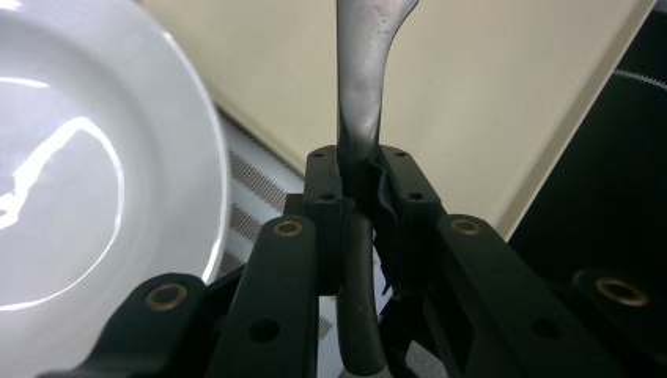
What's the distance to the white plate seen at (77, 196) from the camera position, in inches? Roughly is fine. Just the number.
7
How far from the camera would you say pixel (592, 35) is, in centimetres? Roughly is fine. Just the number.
26
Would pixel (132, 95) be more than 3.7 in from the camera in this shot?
Yes.
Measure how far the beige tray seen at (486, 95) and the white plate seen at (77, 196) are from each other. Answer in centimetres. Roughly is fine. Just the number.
25
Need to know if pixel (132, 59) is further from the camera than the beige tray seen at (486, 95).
No.
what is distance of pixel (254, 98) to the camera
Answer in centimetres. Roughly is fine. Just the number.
19
